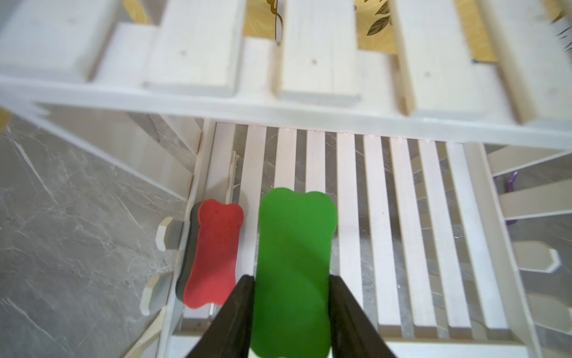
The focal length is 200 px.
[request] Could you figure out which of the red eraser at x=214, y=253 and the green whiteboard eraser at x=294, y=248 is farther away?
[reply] Between the red eraser at x=214, y=253 and the green whiteboard eraser at x=294, y=248, the greater distance from the camera belongs to the red eraser.
